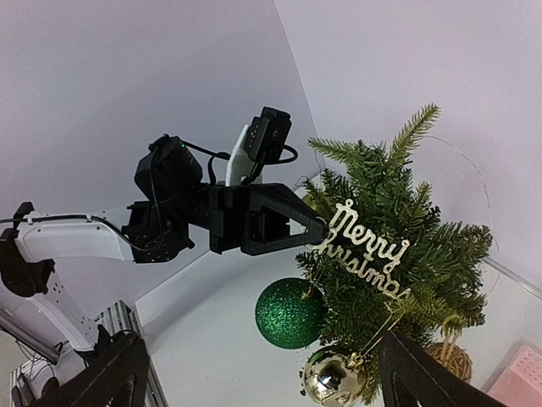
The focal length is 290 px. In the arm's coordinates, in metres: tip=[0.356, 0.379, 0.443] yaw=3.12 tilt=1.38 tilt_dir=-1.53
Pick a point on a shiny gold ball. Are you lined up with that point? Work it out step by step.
Shiny gold ball: at (328, 378)
Going straight down, the gripper lands: below the image
Offset right in the image ≈ 0.007 m
Offset up in the image ≈ 0.030 m
Image right, in the arm's axes = (cos(yaw), sin(yaw)) = (cos(3.12), sin(3.12)) = (-1.000, 0.022)
Image up, in the arm's axes = (-sin(yaw), cos(yaw)) = (-0.022, -1.000)
Move = offset right * image right + offset up * image up = 0.007 * (-1.000, 0.022) + 0.030 * (-0.022, -1.000) = (-0.008, -0.030) m
New position = tip + move = (0.356, 0.379) + (-0.008, -0.030) = (0.348, 0.349) m
Length of the move = sqrt((-0.008)^2 + (-0.030)^2) = 0.031 m
Lined up (within 0.02 m)? 0.031 >= 0.02, so no
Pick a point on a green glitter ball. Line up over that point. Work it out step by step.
Green glitter ball: at (291, 312)
Going straight down, the gripper lands: below the image
Offset right in the image ≈ -0.018 m
Offset up in the image ≈ 0.103 m
Image right, in the arm's axes = (cos(yaw), sin(yaw)) = (cos(3.12), sin(3.12)) = (-1.000, 0.022)
Image up, in the arm's axes = (-sin(yaw), cos(yaw)) = (-0.022, -1.000)
Move = offset right * image right + offset up * image up = -0.018 * (-1.000, 0.022) + 0.103 * (-0.022, -1.000) = (0.016, -0.103) m
New position = tip + move = (0.356, 0.379) + (0.016, -0.103) = (0.372, 0.276) m
Length of the move = sqrt(0.016^2 + (-0.103)^2) = 0.104 m
Lined up before the move (within 0.02 m)? 0.104 >= 0.02, so no
